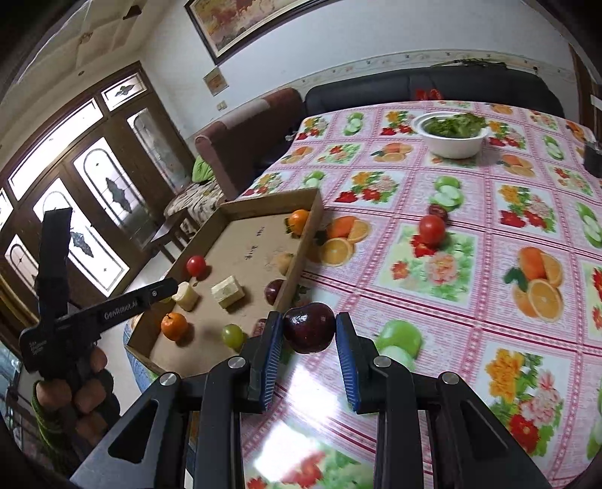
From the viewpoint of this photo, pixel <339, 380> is 6.7 inches away.
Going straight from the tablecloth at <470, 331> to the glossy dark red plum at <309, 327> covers 5.6 inches.
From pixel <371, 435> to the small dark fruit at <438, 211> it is 9.2 inches.
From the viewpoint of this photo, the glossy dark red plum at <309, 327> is 4.4 inches away.
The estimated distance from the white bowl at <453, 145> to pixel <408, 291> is 10.2 inches.
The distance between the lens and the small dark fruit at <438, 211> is 9.1 inches.
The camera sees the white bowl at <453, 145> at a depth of 10.9 inches.
